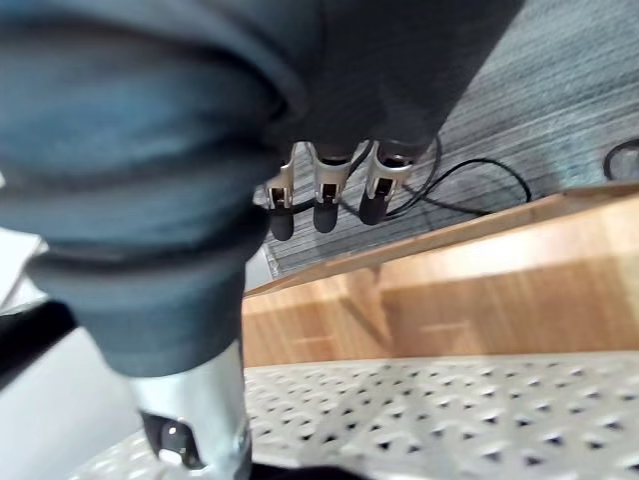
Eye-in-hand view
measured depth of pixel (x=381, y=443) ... 0.103 meters
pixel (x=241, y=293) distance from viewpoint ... 0.064 meters
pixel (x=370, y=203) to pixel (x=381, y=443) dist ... 0.117 meters
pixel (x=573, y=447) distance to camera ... 0.082 meters
